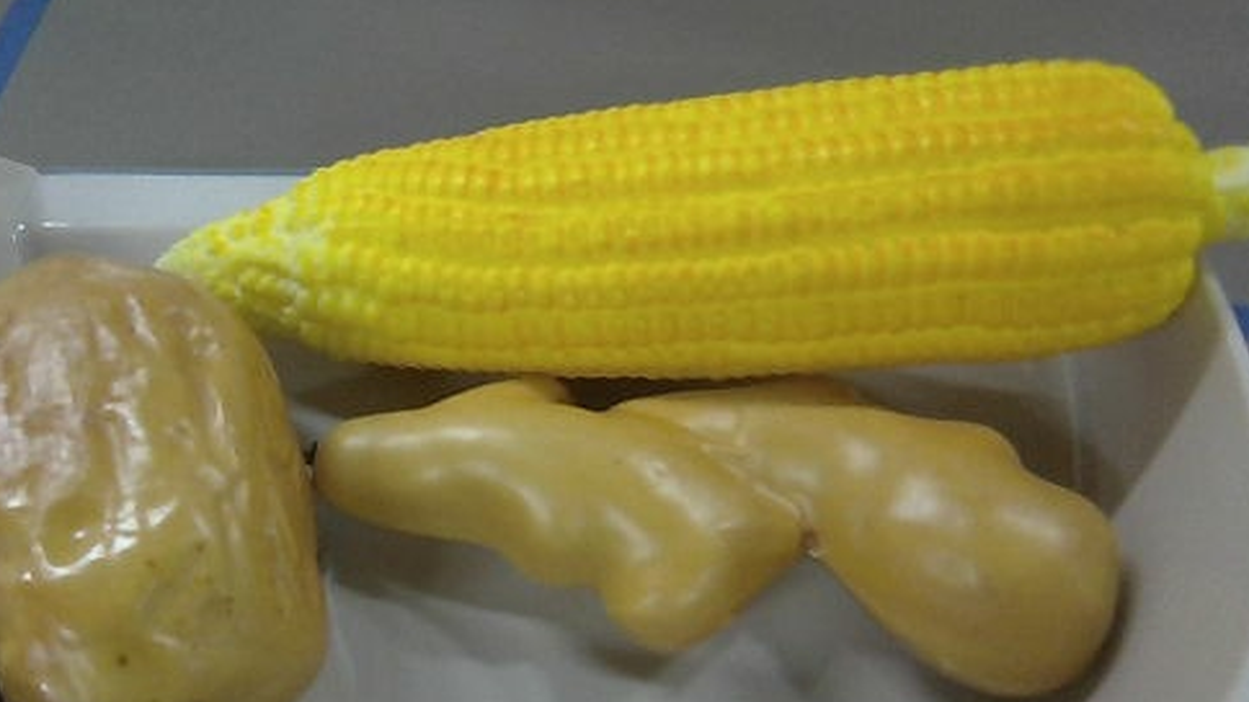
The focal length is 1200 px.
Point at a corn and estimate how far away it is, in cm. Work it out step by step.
Location: (1007, 210)
Edge pixels: (723, 97), (748, 373)
Apparent span = √((748 - 723)² + (373 - 97)²) = 277 px
Real span ≈ 4.5 cm
Distance from the camera = focal length × real span / apparent span = 1200 × 4.5 / 277 = 19.5 cm
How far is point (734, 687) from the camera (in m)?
0.209
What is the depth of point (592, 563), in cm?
18.8
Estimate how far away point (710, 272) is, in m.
0.190
